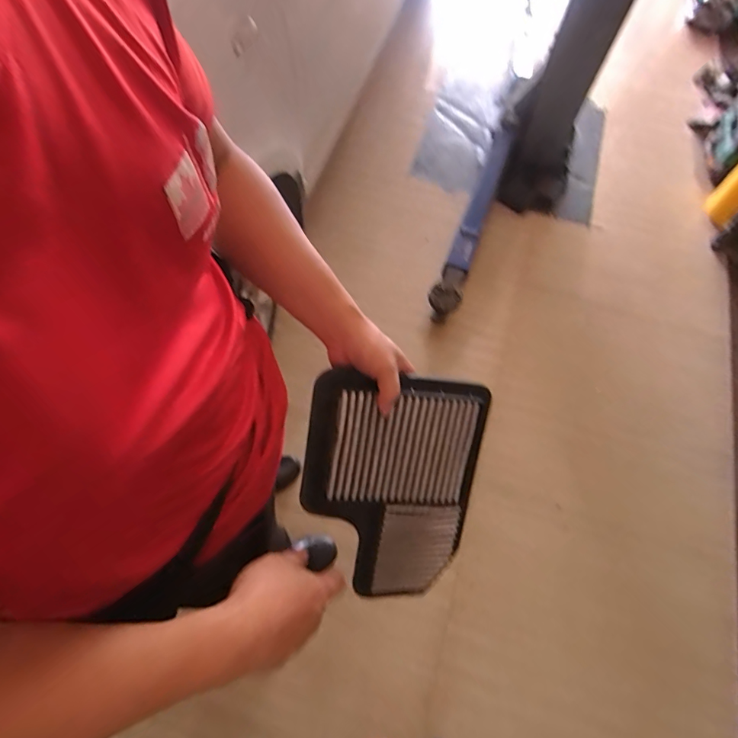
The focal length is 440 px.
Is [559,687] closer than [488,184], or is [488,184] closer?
[559,687]

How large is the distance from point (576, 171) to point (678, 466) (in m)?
1.382

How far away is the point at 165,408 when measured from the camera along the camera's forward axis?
315mm

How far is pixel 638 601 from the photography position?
1.350 m

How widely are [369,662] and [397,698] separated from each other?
0.108m

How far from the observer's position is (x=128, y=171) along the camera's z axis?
226 millimetres

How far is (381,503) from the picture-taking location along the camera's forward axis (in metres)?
0.552

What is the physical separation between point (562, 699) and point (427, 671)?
15.72 inches

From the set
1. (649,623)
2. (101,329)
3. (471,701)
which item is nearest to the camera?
(101,329)

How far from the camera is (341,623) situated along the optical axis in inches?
49.76

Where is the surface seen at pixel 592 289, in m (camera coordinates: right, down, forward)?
(0.954, -0.340, 1.895)

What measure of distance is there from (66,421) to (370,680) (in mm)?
1267

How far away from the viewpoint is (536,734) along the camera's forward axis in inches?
47.13

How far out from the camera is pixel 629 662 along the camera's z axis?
4.249 ft

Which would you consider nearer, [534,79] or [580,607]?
[580,607]

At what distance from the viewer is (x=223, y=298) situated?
394 mm

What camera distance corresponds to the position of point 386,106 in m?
2.158

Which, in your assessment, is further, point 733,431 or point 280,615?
point 733,431

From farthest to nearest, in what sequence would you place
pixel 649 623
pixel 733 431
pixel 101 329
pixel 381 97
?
pixel 381 97
pixel 733 431
pixel 649 623
pixel 101 329

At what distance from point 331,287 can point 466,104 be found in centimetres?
213.1

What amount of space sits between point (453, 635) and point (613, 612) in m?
0.496

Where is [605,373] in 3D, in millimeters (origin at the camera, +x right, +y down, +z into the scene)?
(914, 19, 1716)

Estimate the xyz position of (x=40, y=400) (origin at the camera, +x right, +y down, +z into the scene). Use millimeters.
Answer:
(-146, 14, 197)
